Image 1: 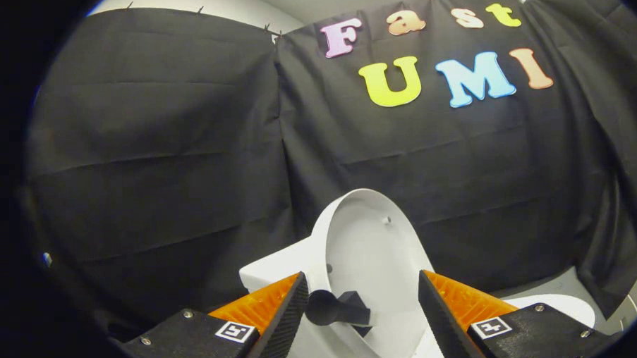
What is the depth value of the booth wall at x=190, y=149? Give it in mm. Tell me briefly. About 872 millimeters.
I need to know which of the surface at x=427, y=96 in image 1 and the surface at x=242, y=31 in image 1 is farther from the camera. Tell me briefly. The surface at x=242, y=31 in image 1, I'd say.
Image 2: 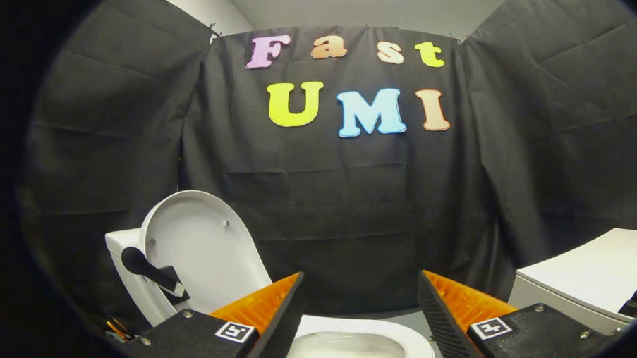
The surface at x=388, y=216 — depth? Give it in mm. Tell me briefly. 1145 millimeters.
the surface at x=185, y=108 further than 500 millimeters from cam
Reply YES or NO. YES
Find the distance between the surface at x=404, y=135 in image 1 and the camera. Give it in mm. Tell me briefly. Approximately 1062 millimeters.
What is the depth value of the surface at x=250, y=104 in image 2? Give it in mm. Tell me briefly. The surface at x=250, y=104 in image 2 sits about 1242 millimeters away.
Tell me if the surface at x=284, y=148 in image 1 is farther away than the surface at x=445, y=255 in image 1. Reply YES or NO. YES
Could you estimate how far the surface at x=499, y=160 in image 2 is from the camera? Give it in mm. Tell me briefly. 891 millimeters from the camera.
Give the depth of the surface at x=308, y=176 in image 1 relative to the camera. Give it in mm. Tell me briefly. About 1163 millimeters.
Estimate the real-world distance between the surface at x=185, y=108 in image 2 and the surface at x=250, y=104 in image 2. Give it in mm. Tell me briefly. I'd say 411 millimeters.
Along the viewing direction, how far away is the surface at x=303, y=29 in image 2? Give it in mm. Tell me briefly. The depth is 1392 millimeters.
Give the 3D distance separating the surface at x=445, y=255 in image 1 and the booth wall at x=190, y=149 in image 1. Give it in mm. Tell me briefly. I get 1291 millimeters.
